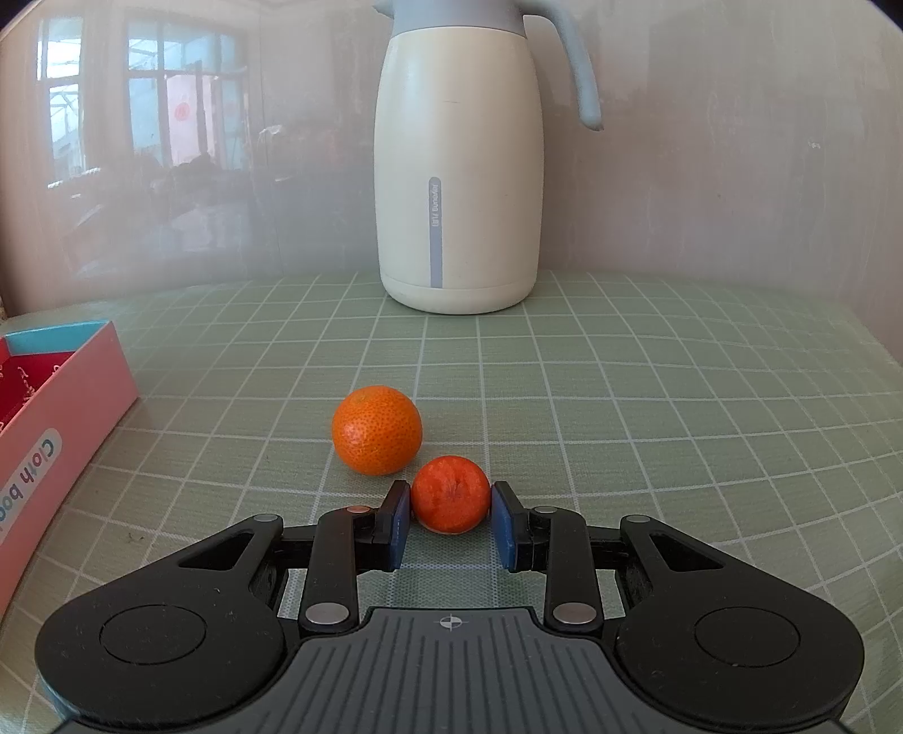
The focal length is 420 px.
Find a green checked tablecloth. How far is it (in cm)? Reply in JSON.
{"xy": [621, 429], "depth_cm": 20.4}
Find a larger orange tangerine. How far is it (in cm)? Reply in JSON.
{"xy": [377, 429], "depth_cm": 16.6}
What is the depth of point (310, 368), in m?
0.254
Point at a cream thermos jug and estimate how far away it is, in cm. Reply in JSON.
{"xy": [457, 170], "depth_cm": 24.5}
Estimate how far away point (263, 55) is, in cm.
28.7
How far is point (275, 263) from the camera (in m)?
0.416
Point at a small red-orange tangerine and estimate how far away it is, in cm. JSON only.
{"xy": [450, 492], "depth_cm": 14.0}
